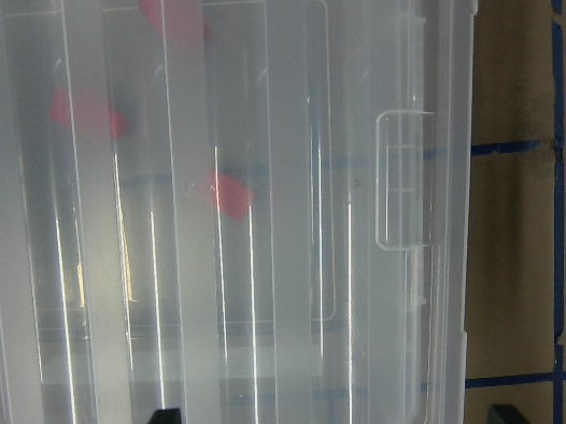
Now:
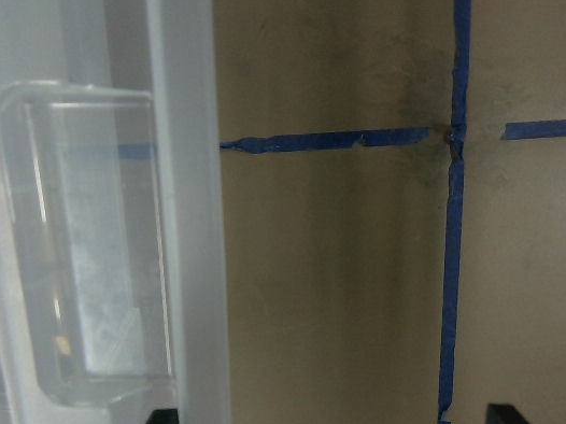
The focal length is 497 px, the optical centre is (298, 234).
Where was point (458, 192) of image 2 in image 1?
[561, 180]
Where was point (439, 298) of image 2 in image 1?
[551, 253]
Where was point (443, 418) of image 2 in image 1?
[558, 341]
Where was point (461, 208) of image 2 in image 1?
[563, 191]
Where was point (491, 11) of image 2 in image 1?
out of view
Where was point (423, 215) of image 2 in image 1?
[538, 196]
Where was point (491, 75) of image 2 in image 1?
out of view
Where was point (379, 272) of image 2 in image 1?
[510, 236]
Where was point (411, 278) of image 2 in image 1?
[532, 239]
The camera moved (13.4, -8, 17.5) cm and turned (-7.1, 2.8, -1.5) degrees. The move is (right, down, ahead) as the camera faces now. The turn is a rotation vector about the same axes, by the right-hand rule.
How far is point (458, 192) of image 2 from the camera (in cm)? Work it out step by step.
In image 1: (561, 180)
Lens distortion: small
Without the rotation = (561, 180) rotated by (7.1, -2.8, 1.5) degrees = (538, 125)
Disparity in x = 538 - 458 = 80 px
Pixels from centre = 538 - 298 = 240 px
Depth = (focal length * move right - pixels from centre * move ahead) / disparity = (497 * 13.4 - 240 * 17.5) / 80 = (6659.8 - 4200) / 80 = 2459.8 / 80 = 30.7 cm
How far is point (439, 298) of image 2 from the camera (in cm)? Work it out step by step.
In image 1: (551, 253)
Lens distortion: small
Without the rotation = (551, 253) rotated by (7.1, -2.8, 1.5) degrees = (522, 198)
Disparity in y = 198 - 298 = -100 px
Pixels from centre = 198 - 234 = -36 px
Depth = (focal length * move down - pixels from centre * move ahead) / disparity = (497 * (-8) - (-36) * 17.5) / (-100) = (-3976 - (-630)) / (-100) = -3346 / (-100) = 33.5 cm
